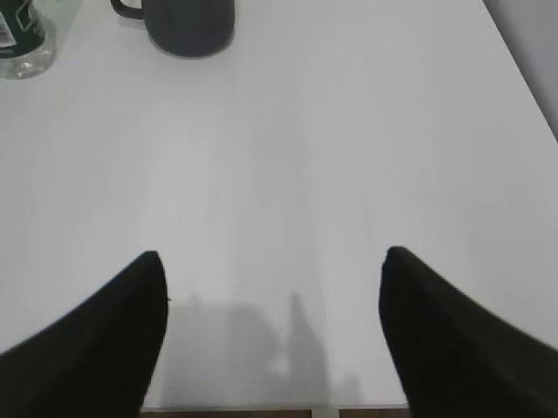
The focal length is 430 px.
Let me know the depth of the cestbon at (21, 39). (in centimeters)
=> 36.1 cm
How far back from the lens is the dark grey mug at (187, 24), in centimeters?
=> 38.2 cm
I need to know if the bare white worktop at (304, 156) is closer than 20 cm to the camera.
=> No
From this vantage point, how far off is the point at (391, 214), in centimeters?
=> 33.2 cm
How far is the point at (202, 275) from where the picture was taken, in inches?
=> 11.5 in
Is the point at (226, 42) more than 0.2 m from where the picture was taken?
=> Yes
